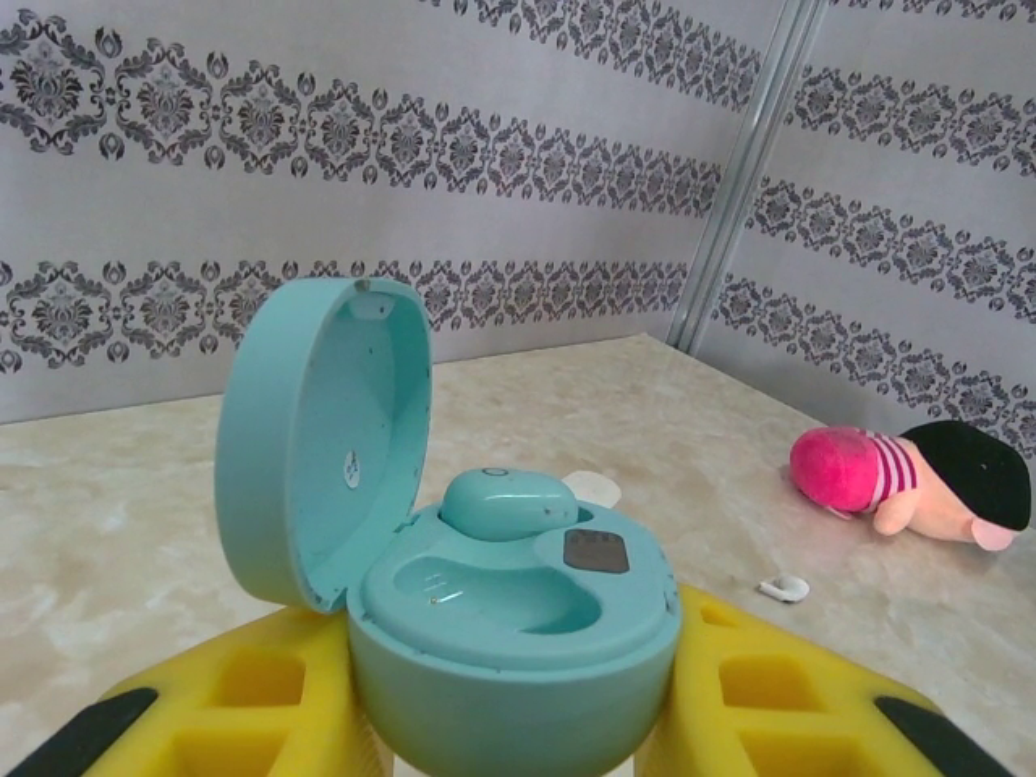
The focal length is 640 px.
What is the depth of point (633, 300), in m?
0.837
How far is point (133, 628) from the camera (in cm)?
28.9
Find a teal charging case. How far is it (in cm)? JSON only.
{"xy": [512, 607], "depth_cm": 7.7}
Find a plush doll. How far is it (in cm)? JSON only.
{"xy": [944, 481], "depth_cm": 51.2}
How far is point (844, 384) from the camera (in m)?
0.800
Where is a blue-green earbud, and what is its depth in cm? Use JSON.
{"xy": [494, 505], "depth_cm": 9.1}
